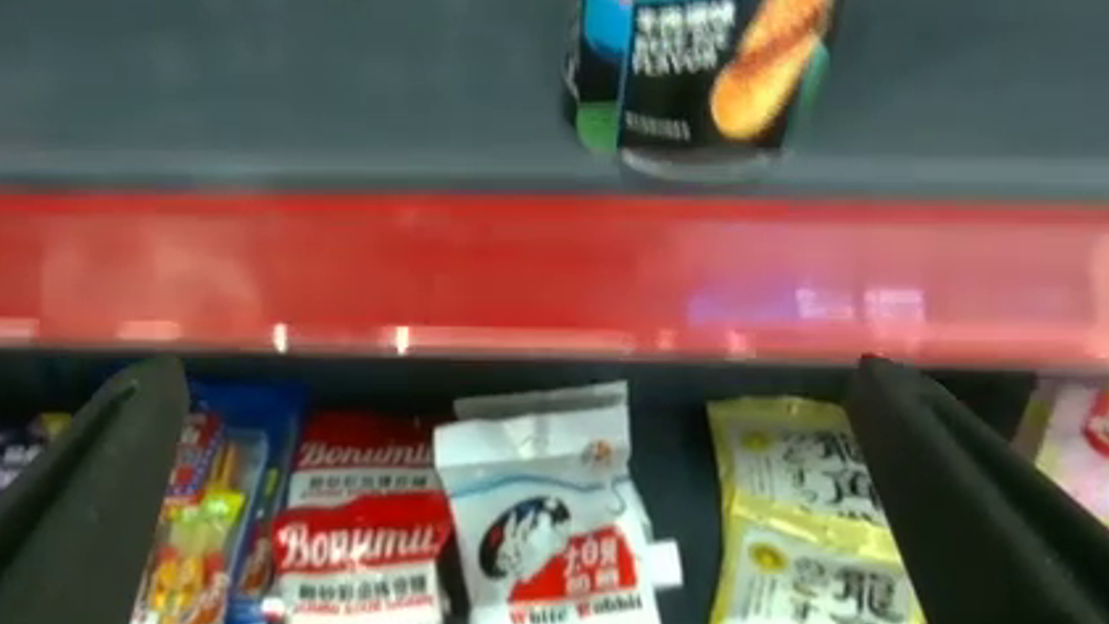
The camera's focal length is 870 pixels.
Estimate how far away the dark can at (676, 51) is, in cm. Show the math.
Actual span: about 7.5 cm
Opposite edges: (572, 51), (825, 51)
Apparent span = 825 - 572 = 253 px
Depth = focal length * actual span / apparent span = 870 * 7.5 / 253 = 25.8 cm
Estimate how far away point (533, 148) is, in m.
0.287
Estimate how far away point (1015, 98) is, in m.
0.299
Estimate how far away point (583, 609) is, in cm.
57.0
